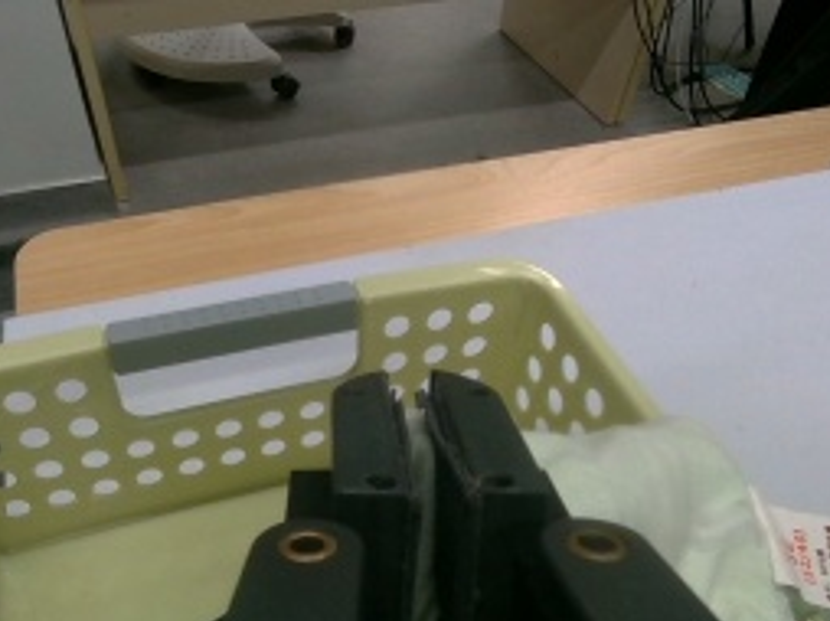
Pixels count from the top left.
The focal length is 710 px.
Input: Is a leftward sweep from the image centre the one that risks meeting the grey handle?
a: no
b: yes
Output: b: yes
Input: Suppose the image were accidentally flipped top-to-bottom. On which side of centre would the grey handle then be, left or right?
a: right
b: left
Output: b: left
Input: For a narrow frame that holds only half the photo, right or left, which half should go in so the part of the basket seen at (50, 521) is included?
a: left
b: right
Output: a: left
